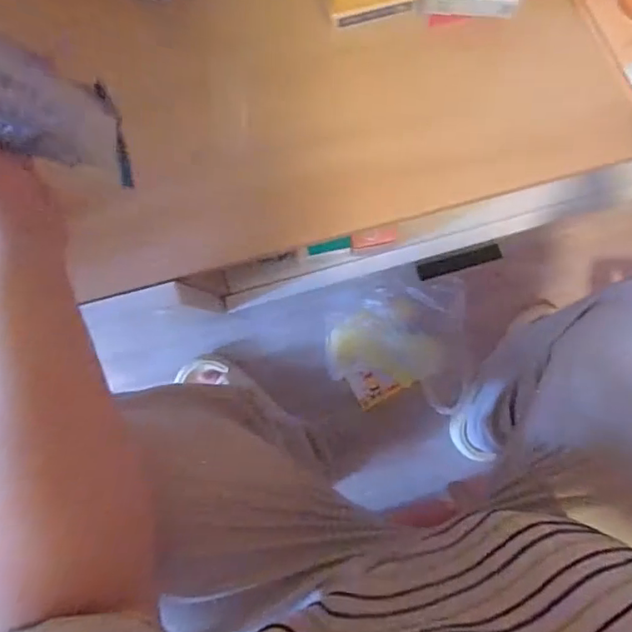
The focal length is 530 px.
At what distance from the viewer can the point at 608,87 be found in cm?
42.1

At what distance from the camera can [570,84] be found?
43.3 centimetres

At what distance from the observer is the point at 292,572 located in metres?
0.469

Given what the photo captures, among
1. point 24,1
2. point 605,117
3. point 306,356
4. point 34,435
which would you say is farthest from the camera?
point 306,356

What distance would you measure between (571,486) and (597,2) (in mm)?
429

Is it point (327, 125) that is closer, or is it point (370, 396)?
point (327, 125)

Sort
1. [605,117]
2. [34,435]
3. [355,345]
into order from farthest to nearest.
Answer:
[355,345], [605,117], [34,435]

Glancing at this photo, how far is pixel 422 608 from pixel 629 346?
10.30 inches

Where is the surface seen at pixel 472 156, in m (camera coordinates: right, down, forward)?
(0.151, -0.151, 0.479)

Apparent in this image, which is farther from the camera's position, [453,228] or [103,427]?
[453,228]

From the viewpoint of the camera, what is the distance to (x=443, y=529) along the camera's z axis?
464 mm

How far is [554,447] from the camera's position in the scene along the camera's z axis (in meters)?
0.470

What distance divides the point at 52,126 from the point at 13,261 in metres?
0.081

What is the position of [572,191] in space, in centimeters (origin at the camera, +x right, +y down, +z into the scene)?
(29.7, -14.4, 56.6)

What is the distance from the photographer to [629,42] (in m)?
0.411

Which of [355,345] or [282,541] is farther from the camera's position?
[355,345]

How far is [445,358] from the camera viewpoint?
81.9 cm

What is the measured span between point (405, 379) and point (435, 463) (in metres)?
0.154

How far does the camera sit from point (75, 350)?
374 millimetres

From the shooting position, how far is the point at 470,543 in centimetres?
42.9

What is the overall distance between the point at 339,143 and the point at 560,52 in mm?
213

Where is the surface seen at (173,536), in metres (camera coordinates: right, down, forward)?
(-0.096, 0.156, 0.416)

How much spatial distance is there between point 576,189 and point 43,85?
515mm
